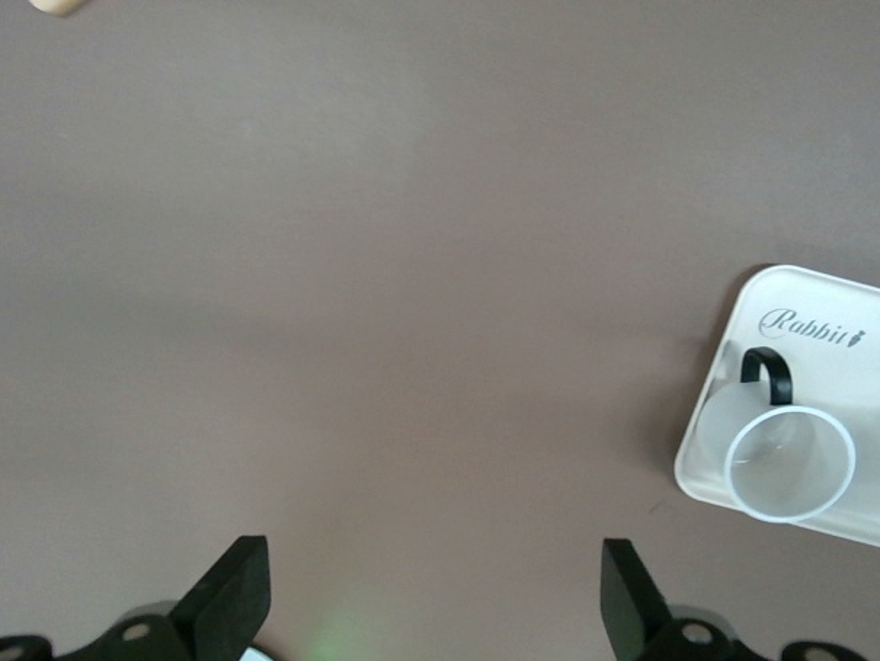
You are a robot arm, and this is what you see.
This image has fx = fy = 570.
Suppose the gripper grabbed at its current spot and missed the cup; from the camera's view, was the cup to the left or right of the miss?
=> Right.
Which side of the image centre is crowded by the cup, right or left?
=> Right.
